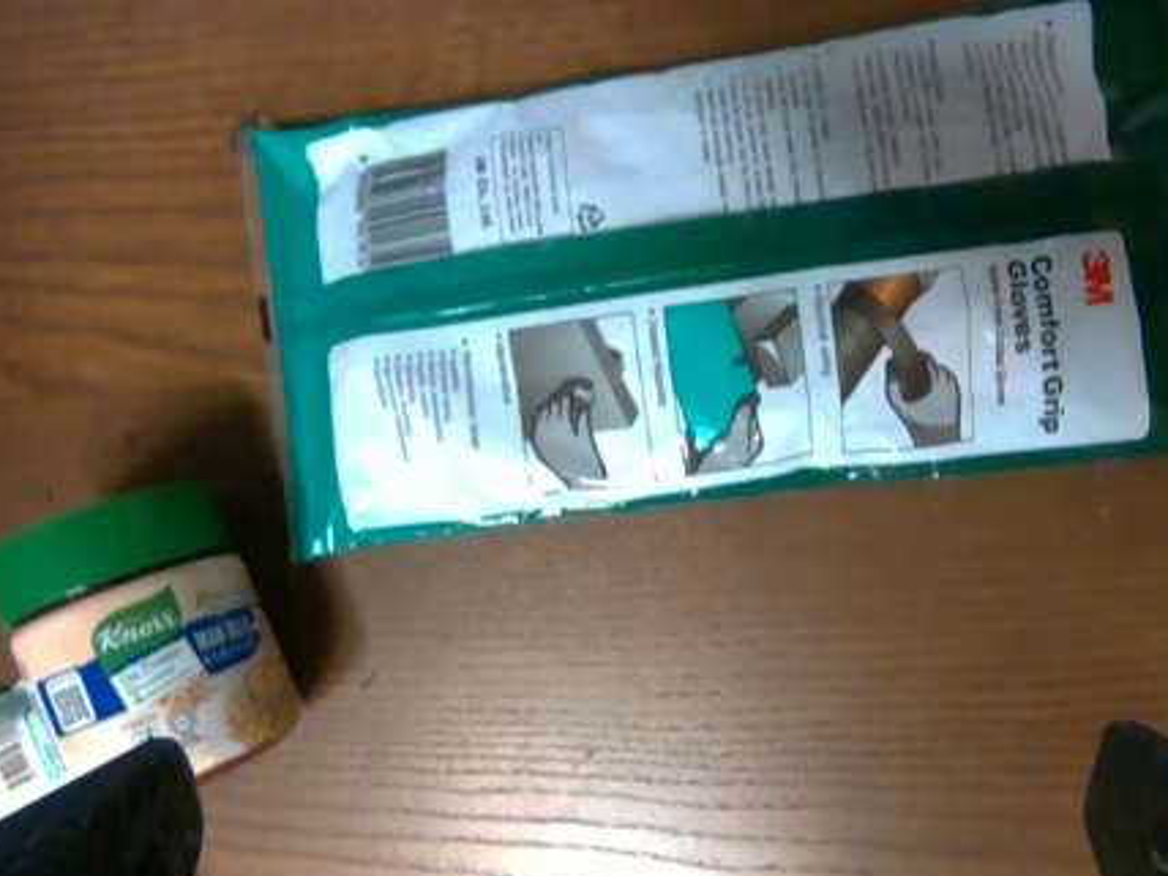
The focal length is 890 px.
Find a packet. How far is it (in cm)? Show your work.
Position in the image: (891, 255)
Edges: (747, 59), (798, 485)
Span in pixels = √((798 - 747)² + (485 - 59)²) = 429 px
Physical span ≈ 12.9 cm
Depth = focal length × physical span / span in pixels = 890 × 12.9 / 429 = 26.8 cm
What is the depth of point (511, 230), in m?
0.27
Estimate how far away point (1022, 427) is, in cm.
25.4
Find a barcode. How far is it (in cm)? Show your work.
Position in the image: (399, 203)
Edges: (399, 160), (407, 260)
Span in pixels = √((407 - 399)² + (260 - 160)²) = 100 px
Physical span ≈ 3.3 cm
Depth = focal length × physical span / span in pixels = 890 × 3.3 / 100 = 29.4 cm
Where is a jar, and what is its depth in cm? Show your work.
Position in the image: (146, 645)
Edges: (84, 507), (199, 776)
Span in pixels = √((199 - 84)² + (776 - 507)²) = 293 px
Physical span ≈ 8.2 cm
Depth = focal length × physical span / span in pixels = 890 × 8.2 / 293 = 24.9 cm
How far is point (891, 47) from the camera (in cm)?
26.0
